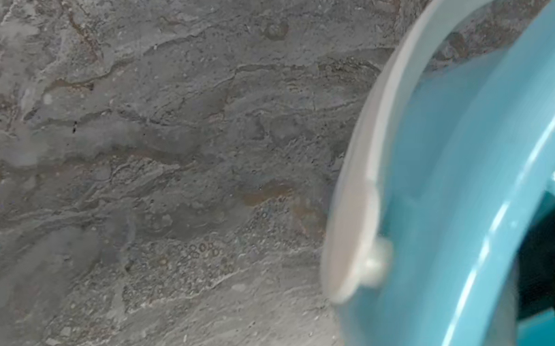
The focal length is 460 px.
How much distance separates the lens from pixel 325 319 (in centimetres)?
24.9

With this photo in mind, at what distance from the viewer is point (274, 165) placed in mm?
251

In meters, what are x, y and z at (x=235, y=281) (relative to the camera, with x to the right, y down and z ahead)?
(-0.017, 0.051, 0.254)

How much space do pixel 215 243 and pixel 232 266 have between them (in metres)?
0.01

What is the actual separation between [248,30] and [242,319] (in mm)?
140

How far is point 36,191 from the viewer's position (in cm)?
26.2

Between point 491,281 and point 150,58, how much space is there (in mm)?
225

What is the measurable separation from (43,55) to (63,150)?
0.04 m

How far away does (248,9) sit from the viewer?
251 millimetres

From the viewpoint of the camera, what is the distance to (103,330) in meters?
0.26

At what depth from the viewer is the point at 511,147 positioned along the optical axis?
56 mm

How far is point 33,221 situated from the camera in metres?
0.26

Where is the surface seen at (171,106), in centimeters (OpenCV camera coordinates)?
(-4.8, -3.2, 25.5)

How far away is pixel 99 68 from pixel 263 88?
0.252ft

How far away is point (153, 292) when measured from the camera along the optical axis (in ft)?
0.85

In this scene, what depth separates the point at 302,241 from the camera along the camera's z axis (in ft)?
0.82

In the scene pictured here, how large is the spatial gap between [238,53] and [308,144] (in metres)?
0.06

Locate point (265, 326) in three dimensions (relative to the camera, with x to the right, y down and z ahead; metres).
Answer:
(-0.003, 0.073, 0.253)
